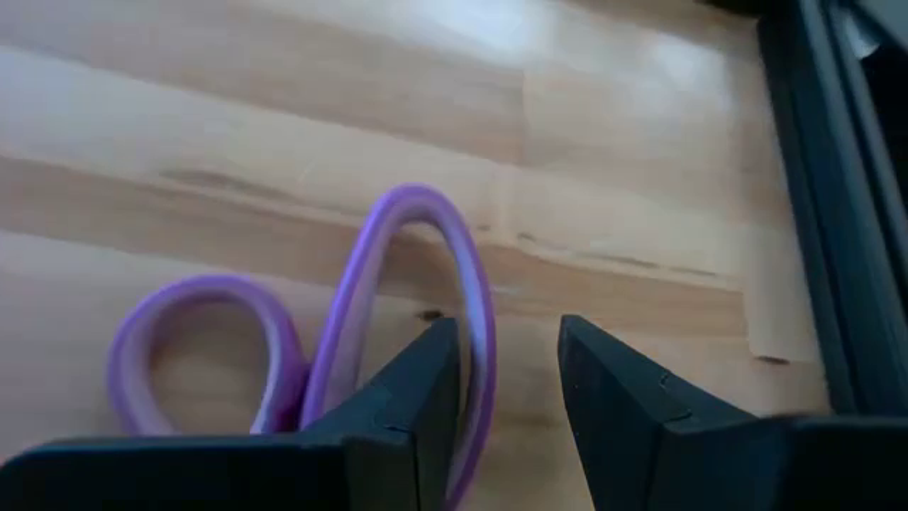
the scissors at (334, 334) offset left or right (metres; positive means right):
-0.04
